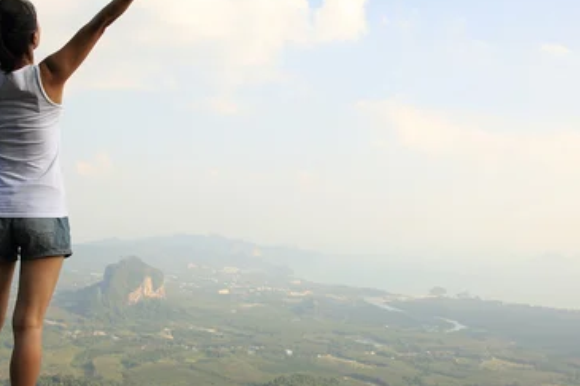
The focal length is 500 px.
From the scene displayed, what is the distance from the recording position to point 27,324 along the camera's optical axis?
2.87m

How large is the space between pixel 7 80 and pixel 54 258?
103 centimetres

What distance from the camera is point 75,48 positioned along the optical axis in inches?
109

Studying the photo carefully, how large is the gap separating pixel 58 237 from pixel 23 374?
2.70 feet

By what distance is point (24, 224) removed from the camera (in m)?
2.77

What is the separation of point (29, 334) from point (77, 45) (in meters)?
1.69

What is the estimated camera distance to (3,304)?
9.76 ft

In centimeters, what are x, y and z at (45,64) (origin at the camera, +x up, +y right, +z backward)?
(71, -135, -277)

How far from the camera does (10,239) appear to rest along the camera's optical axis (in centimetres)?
279

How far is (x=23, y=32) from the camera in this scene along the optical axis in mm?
2794

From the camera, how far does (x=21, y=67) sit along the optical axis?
283cm

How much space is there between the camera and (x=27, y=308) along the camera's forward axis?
2.86 meters

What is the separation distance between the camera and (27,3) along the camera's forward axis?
287 cm

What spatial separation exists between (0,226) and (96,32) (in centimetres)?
121

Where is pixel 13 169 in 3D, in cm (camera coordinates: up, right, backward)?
(13, -159, -284)

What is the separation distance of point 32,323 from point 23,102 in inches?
50.4

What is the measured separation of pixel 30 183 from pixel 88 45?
2.78ft

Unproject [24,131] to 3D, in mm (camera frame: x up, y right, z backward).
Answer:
(349, -1512, -2826)
